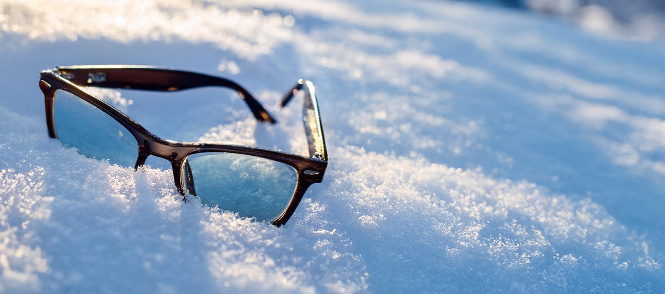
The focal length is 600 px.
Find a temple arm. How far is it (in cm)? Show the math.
Position in the image: (155, 81)
Edge pixels: (59, 67), (274, 121)
Apparent size = sqrt((274 - 59)^2 + (121 - 67)^2) = 222 px
Physical size ≈ 12.2 cm
Distance from the camera = focal length * physical size / apparent size = 600 * 12.2 / 222 = 33.0 cm
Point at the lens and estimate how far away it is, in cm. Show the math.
Position in the image: (242, 183)
Edge pixels: (183, 172), (292, 195)
Apparent size = sqrt((292 - 183)^2 + (195 - 172)^2) = 111 px
Physical size ≈ 4.6 cm
Distance from the camera = focal length * physical size / apparent size = 600 * 4.6 / 111 = 24.9 cm
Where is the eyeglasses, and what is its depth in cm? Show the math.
Position in the image: (189, 161)
Edge pixels: (39, 87), (321, 181)
Apparent size = sqrt((321 - 39)^2 + (181 - 87)^2) = 297 px
Physical size ≈ 12.5 cm
Distance from the camera = focal length * physical size / apparent size = 600 * 12.5 / 297 = 25.3 cm
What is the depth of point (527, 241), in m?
0.251
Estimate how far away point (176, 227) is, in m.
0.219
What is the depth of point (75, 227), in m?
0.208
